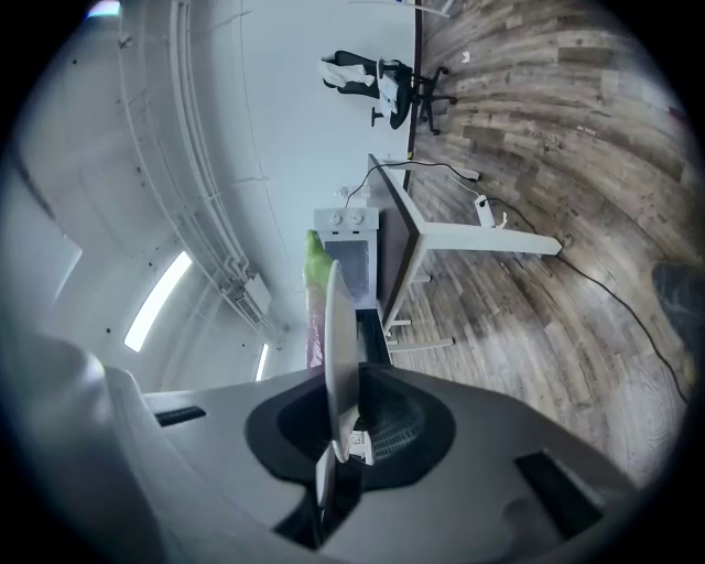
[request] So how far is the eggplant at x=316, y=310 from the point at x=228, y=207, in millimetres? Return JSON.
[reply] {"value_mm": 3254}
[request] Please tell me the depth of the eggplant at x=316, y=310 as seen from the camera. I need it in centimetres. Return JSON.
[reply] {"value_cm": 12.0}
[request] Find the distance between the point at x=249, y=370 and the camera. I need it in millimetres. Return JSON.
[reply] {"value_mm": 3359}
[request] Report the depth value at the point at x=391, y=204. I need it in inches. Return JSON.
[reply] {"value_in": 18.1}
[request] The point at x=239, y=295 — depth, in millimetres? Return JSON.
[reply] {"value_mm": 2786}
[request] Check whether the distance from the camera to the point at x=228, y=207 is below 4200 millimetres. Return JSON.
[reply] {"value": true}
